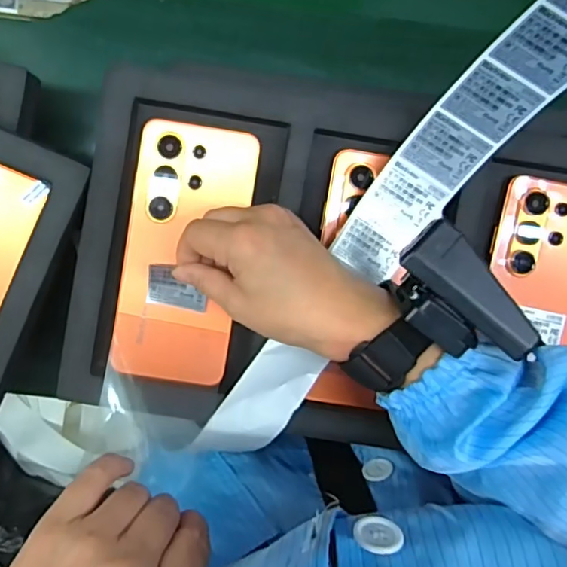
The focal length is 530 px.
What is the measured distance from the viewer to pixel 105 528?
235 millimetres

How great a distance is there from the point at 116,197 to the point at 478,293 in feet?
0.702

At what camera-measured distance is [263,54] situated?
46.7 centimetres

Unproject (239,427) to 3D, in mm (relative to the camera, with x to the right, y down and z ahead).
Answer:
(-33, 92, 357)

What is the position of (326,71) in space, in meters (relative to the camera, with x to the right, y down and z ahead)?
(0.036, -0.196, 0.471)

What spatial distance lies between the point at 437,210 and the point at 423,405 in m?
0.129

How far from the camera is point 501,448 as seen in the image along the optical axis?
0.254m

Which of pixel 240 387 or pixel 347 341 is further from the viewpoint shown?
pixel 240 387

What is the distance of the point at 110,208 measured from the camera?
322 millimetres

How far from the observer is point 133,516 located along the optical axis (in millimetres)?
247

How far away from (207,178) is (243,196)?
2.7 cm

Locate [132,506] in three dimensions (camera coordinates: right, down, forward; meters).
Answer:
(-0.073, 0.103, 0.252)

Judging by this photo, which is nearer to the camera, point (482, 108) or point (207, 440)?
point (482, 108)

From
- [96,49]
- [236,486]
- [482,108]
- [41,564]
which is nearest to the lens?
[41,564]

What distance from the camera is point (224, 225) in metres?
0.284

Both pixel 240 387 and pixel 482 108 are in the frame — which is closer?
pixel 482 108

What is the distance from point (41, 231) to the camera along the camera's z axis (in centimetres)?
31.9

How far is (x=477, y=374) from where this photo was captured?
0.268 meters

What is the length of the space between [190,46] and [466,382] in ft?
1.195

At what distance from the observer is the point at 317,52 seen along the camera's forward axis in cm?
47.8

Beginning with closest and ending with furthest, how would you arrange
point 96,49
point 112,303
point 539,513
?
1. point 539,513
2. point 112,303
3. point 96,49

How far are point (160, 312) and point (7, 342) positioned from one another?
0.330ft

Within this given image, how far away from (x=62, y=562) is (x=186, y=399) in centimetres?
14.6
